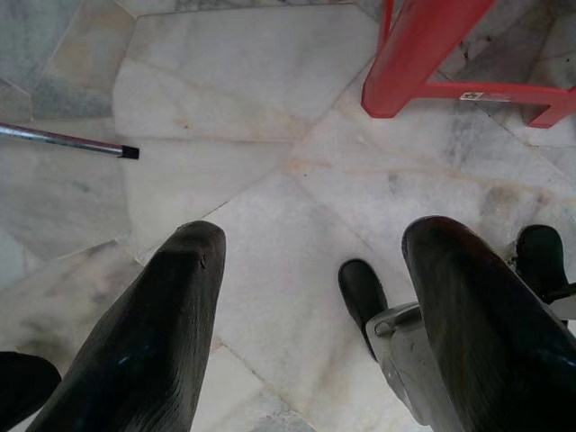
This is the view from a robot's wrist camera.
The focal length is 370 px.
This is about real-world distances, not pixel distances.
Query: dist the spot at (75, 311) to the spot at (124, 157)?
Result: 31.5 cm
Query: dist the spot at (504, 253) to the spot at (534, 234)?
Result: 5.7 cm
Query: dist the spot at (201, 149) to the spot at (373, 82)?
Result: 33.0 cm
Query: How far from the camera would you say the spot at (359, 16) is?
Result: 66.7 cm
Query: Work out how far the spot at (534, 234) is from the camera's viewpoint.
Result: 63.6 cm
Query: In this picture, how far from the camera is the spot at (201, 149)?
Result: 68.5 cm
